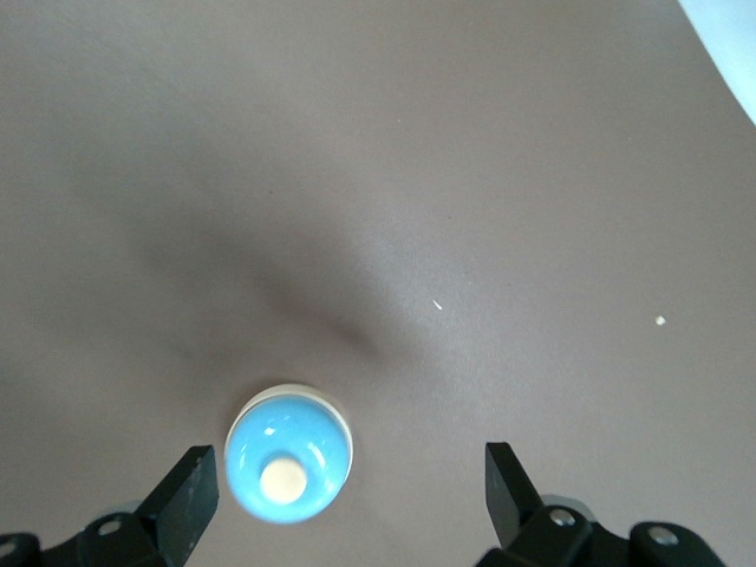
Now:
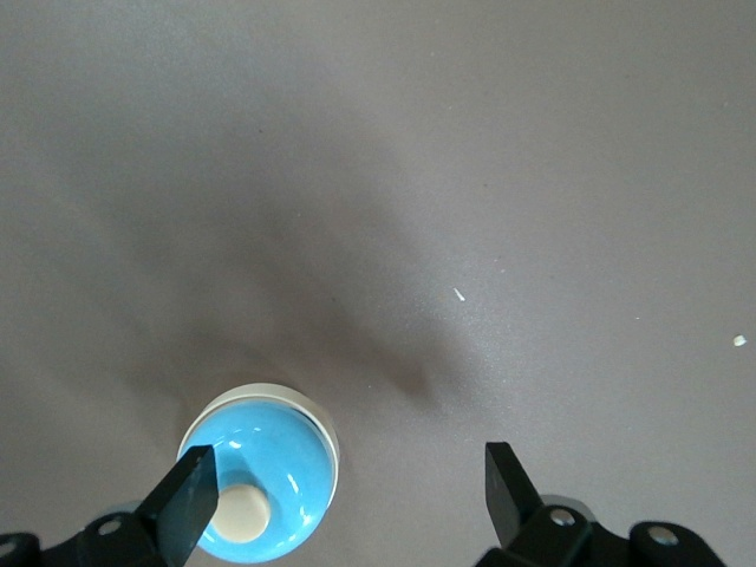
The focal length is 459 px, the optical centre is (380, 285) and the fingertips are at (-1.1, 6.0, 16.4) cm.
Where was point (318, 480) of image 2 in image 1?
[338, 454]
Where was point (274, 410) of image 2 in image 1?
[298, 403]
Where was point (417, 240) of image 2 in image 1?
[399, 264]
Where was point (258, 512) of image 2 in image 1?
[297, 478]
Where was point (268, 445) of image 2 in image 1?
[297, 429]
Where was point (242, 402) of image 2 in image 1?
[272, 399]
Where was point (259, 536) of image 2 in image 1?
[299, 497]
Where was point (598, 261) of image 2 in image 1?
[544, 268]
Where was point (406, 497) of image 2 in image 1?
[410, 467]
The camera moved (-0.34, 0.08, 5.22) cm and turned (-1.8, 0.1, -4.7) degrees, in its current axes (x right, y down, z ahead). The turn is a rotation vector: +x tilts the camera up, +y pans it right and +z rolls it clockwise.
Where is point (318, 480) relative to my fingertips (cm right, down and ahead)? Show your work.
Same point in image 1: (338, 454)
Lens distortion: small
With the camera's turn undone = (338, 454) rotated by (1.8, -0.1, 4.7) degrees = (325, 434)
Parallax in y = 434 − 480 = -46 px
Pixels from centre = 434 − 285 = 149 px
Depth = (focal length × move down − pixels from centre × move ahead) / parallax = (459 × 0.08 − 149 × 5.22) / (-46) = (36.72 − 777.78) / (-46) = -741.06 / (-46) = 16.1 cm
Right of the camera = (x − centre x) × depth / focal length = (318 − 380) × 16.1 / 459 = -2.2 cm
Down from the camera = (y − centre y) × depth / focal length = (480 − 285) × 16.1 / 459 = 6.8 cm
Offset = (right, down, depth) − fingertips = (-2.2, 6.8, 16.1) − (-1.1, 6.0, 16.4) = (-1.1, 0.8, -0.3) cm
Between the fingers? yes
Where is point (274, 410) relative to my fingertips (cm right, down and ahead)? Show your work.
Same point in image 1: (298, 403)
Lens distortion: small
With the camera's turn undone = (298, 403) rotated by (1.8, -0.1, 4.7) degrees = (289, 381)
Parallax in y = 381 − 410 = -29 px
Pixels from centre = 381 − 285 = 96 px
Depth = (focal length × move down − pixels from centre × move ahead) / parallax = (459 × 0.08 − 96 × 5.22) / (-29) = (36.72 − 501.12) / (-29) = -464.4 / (-29) = 16.0 cm
Right of the camera = (x − centre x) × depth / focal length = (274 − 380) × 16.0 / 459 = -3.7 cm
Down from the camera = (y − centre y) × depth / focal length = (410 − 285) × 16.0 / 459 = 4.4 cm
Offset = (right, down, depth) − fingertips = (-3.7, 4.4, 16.0) − (-1.1, 6.0, 16.4) = (-2.6, -1.6, -0.4) cm
Between the fingers? maybe
